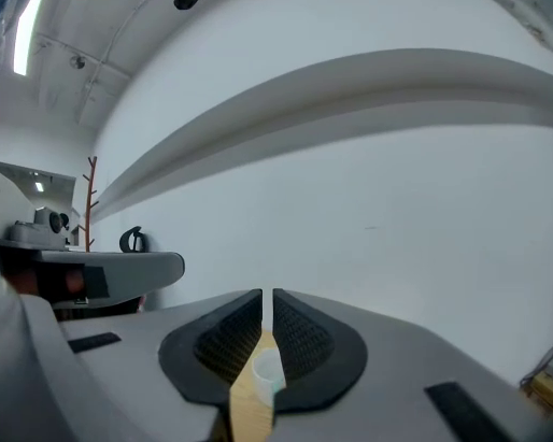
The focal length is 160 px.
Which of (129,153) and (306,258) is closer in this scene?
(306,258)

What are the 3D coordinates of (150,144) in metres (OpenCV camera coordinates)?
(-0.598, -0.356, 0.595)

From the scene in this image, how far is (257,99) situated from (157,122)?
1.808ft

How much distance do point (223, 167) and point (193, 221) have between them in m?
0.276

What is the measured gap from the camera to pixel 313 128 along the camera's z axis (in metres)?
0.488

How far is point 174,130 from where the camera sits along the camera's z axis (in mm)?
515

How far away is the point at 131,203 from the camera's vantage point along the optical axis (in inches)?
38.21

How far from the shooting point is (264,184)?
548mm

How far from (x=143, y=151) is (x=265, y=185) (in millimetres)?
664

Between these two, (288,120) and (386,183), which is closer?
(386,183)

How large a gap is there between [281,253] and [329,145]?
373 mm

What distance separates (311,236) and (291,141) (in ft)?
1.062

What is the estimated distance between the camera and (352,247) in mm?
433

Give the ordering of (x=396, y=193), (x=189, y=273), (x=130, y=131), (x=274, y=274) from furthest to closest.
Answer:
1. (x=130, y=131)
2. (x=189, y=273)
3. (x=274, y=274)
4. (x=396, y=193)

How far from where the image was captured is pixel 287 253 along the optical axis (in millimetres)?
504

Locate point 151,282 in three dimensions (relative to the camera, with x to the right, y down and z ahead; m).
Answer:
(-0.087, 0.045, 0.093)

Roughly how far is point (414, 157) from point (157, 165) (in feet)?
3.748

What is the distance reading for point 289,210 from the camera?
1.669ft

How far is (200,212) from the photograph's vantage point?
0.658 metres

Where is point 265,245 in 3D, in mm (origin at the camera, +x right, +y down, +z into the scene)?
(-37, 82, 534)

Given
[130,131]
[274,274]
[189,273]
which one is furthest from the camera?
[130,131]

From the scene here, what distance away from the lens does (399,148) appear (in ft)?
1.273

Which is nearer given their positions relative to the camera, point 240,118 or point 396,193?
point 396,193
